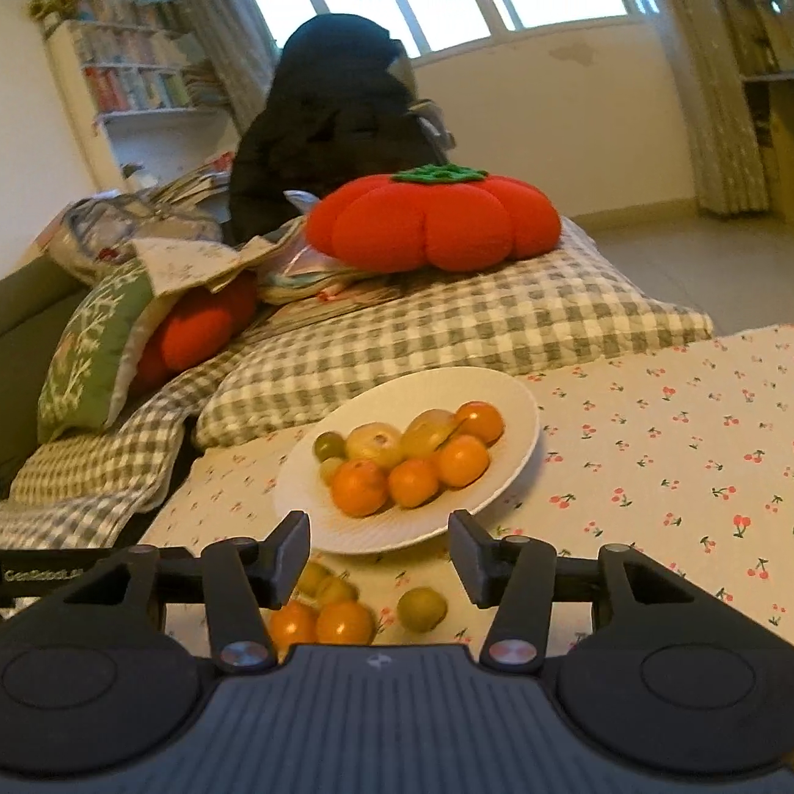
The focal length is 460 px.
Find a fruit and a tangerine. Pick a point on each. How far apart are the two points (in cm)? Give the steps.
Fruit: pixel (358, 486), depth ≈ 31.4 cm
Tangerine: pixel (413, 480), depth ≈ 31.1 cm
Gap in the image plane ≈ 3.8 cm
Depth gap = 31.4 − 31.1 = 0.3 cm
Straight-line distance = √(gap in the image plane² + depth gap²) = √(3.8² + 0.3²) = 3.8 cm
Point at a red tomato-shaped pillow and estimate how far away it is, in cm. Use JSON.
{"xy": [457, 218], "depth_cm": 50.0}
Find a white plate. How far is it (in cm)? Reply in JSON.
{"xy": [399, 400], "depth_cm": 41.8}
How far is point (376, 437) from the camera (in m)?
0.359
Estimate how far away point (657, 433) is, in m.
0.304
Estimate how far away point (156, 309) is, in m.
0.632
